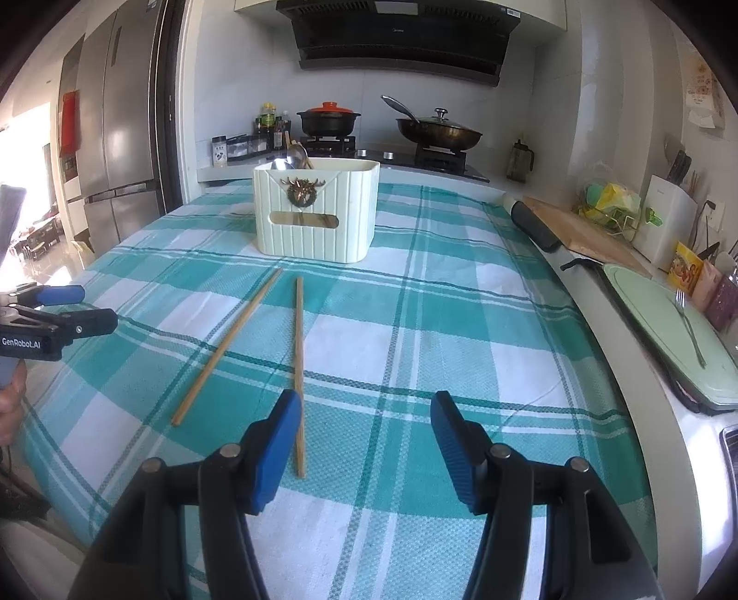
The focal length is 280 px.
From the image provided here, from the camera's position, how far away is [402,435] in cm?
18.7

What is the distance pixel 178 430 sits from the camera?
16.6cm

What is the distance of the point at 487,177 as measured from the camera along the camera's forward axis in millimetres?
849

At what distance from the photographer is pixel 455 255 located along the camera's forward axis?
1.355 feet

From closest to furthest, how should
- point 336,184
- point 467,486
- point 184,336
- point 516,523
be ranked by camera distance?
point 516,523, point 467,486, point 184,336, point 336,184

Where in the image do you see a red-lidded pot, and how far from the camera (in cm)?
[329, 118], 83.7 cm

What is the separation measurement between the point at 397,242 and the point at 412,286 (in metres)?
0.126

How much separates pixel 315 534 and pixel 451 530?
0.081 meters

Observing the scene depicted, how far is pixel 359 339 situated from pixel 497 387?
13.3 centimetres

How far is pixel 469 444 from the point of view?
0.080 metres

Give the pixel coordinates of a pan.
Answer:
(438, 132)

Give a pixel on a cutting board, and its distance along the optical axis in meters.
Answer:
(581, 231), 0.402 meters

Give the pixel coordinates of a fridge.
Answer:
[116,139]

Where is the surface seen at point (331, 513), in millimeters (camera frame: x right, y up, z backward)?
(-20, -115, -139)

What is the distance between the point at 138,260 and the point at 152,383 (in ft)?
1.030

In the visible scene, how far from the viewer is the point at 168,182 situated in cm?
75.5

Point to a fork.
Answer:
(689, 328)

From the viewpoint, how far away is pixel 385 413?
0.661 feet

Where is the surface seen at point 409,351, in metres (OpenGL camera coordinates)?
(0.040, -0.028, -0.253)

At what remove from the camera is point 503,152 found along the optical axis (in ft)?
3.385

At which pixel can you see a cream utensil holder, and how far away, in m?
[316, 213], 0.333 m

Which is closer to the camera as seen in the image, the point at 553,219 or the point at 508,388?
the point at 508,388

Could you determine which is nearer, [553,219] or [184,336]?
[184,336]
